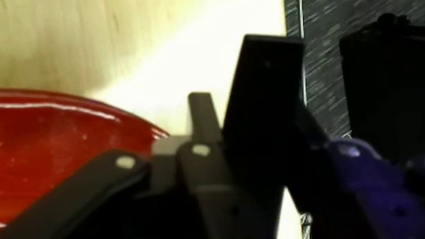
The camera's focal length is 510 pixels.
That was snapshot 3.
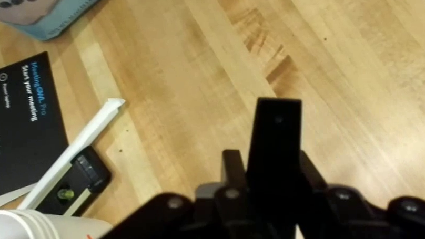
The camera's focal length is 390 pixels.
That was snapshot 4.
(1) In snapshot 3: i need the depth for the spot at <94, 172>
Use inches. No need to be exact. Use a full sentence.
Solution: The depth at the spot at <94, 172> is 4 inches.
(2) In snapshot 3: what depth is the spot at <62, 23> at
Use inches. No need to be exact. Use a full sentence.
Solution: The estimated depth of the spot at <62, 23> from the camera is 7 inches.
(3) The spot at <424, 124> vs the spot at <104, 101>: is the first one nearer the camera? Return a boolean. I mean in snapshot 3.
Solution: false
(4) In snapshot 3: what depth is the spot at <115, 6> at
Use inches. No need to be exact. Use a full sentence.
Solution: The spot at <115, 6> has a depth from the camera of 7 inches.
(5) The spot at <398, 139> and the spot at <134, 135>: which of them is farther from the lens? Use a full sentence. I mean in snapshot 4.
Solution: Of the spot at <398, 139> and the spot at <134, 135>, the more remote from the camera is the spot at <134, 135>.
